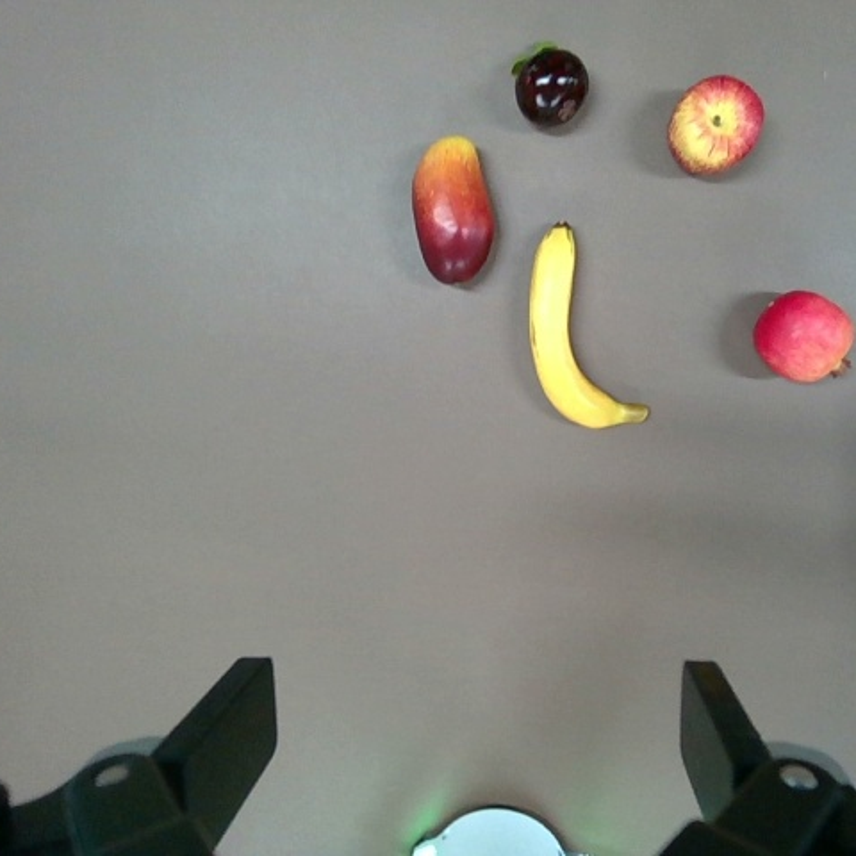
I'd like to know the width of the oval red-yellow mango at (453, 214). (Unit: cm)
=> roughly 7 cm
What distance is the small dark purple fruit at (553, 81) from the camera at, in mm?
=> roughly 556 mm
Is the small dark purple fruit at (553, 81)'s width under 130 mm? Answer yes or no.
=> yes
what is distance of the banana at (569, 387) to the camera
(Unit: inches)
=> roughly 24 in
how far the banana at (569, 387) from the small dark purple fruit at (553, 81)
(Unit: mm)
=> roughly 253 mm
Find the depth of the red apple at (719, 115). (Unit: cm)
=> roughly 54 cm
